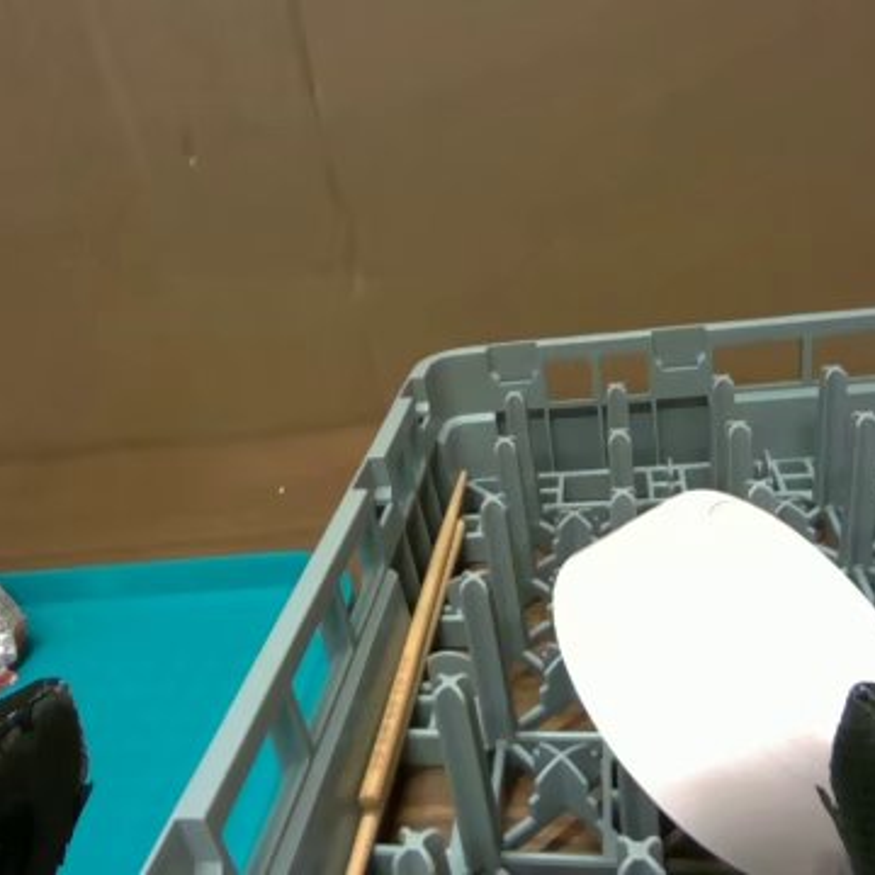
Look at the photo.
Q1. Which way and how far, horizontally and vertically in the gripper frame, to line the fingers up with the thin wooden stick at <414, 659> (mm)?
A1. 18 millimetres to the left / 153 millimetres down

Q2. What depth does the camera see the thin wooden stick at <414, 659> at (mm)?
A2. 332 millimetres

